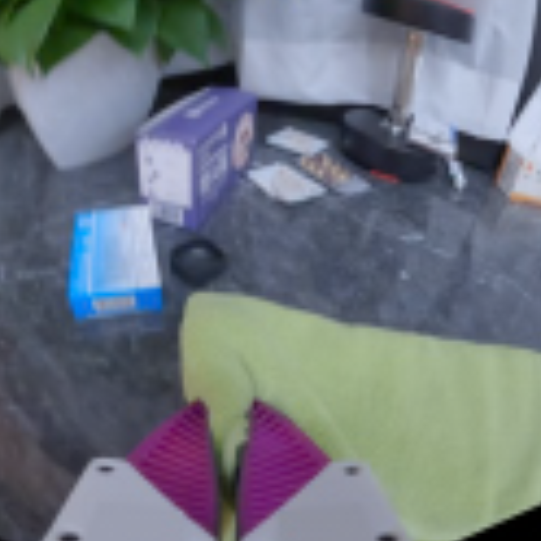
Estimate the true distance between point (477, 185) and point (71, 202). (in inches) 23.1 in.
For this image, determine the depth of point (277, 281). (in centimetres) 33.7 cm.
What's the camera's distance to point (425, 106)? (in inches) 21.6 in.
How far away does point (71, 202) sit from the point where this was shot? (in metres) 0.384 m.
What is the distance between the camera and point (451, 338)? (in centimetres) 30.9 cm.
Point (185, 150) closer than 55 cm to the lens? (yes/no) Yes.
